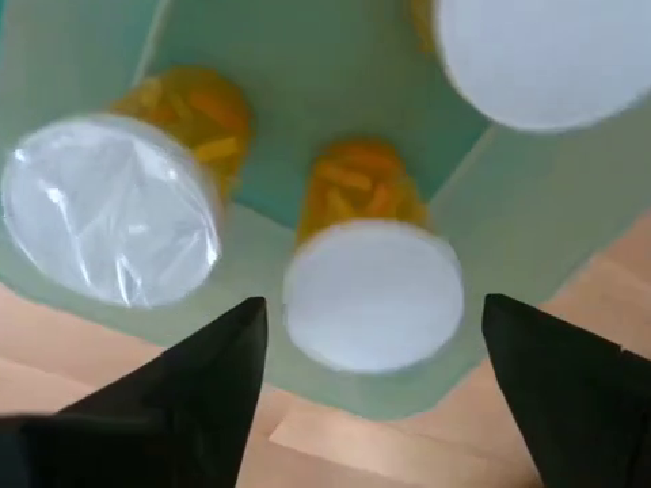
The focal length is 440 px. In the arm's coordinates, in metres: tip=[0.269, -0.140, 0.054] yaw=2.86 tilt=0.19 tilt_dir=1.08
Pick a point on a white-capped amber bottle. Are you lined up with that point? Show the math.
White-capped amber bottle: at (373, 296)
Going straight down, the gripper lands at: (382, 317)
Error right in the image ≈ -0.003 m
Error up in the image ≈ 0.006 m
Image right, in the arm's axes = (cos(yaw), sin(yaw)) = (cos(2.86), sin(2.86)) = (-0.961, 0.278)
Image up, in the arm's axes = (-sin(yaw), cos(yaw)) = (-0.278, -0.961)
Move = error right × image right + error up × image up = -0.003 × (-0.961, 0.278) + 0.006 × (-0.278, -0.961) = (0.001, -0.007) m
Goal = tip + move = (0.269, -0.140) + (0.001, -0.007) = (0.270, -0.147) m
Distance to move = √(0.001² + (-0.007)²) = 0.007 m
Lined up (within 0.02 m)? 0.007 < 0.02, so yes
